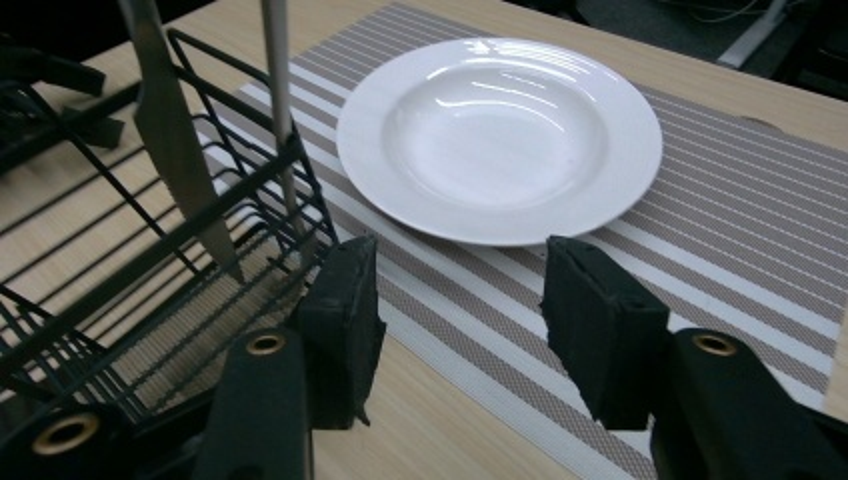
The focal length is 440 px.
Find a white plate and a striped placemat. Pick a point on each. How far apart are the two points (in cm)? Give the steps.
White plate: at (499, 137), depth ~ 32.0 cm
Striped placemat: at (729, 241), depth ~ 26.4 cm
Gap across the image ~ 15.2 cm
Depth gap = 32.0 - 26.4 = 5.6 cm
Straight-line distance = sqrt(gap across the image**2 + depth gap**2) = sqrt(15.2**2 + 5.6**2) = 16.2 cm
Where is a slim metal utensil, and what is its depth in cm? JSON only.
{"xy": [163, 117], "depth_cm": 17.0}
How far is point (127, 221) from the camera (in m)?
0.30
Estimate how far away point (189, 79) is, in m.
0.17
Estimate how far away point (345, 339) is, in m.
0.07
